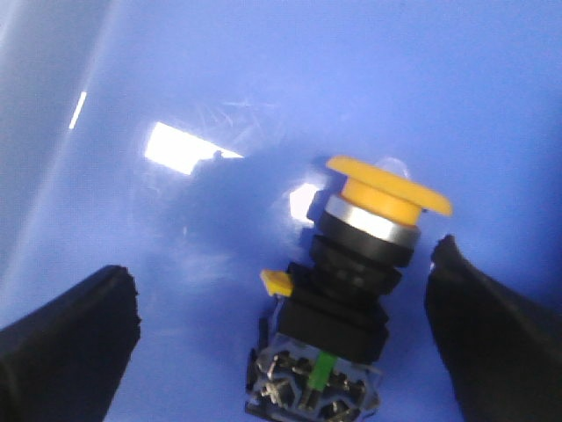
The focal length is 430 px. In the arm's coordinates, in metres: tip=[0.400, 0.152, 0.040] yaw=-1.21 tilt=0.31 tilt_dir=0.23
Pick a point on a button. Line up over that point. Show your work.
Button: at (322, 370)
Going straight down, the gripper lands at: (279, 314)
Gap right in the picture ≈ 0.012 m
Gap up in the picture ≈ -0.015 m
Picture right, in the arm's axes = (cos(yaw), sin(yaw)) = (cos(-1.21), sin(-1.21)) = (0.353, -0.936)
Picture up, in the arm's axes = (-sin(yaw), cos(yaw)) = (0.936, 0.353)
Move = gap right · picture right + gap up · picture up = 0.012 · (0.353, -0.936) + (-0.015) · (0.936, 0.353) = (-0.010, -0.017) m
New position = tip + move = (0.400, 0.152) + (-0.010, -0.017) = (0.390, 0.135) m
Distance to move = √((-0.010)² + (-0.017)²) = 0.01972 m
Lined up before the move (within 0.02 m)? 0.01972 < 0.02, so yes
